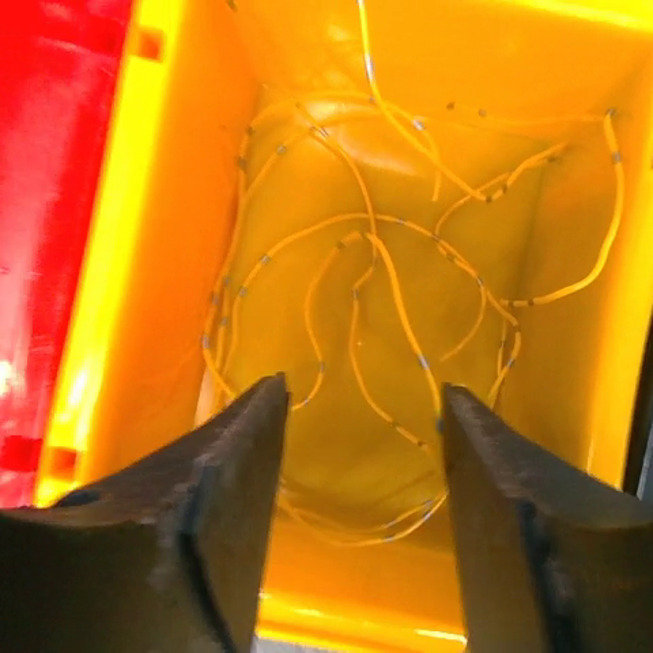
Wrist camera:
Would a 10 cm advance of the TCP along its approach vector fall short of the yellow bin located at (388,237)? True or false?
false
sideways move needed to align with the yellow bin in cm?
0.8 cm to the right
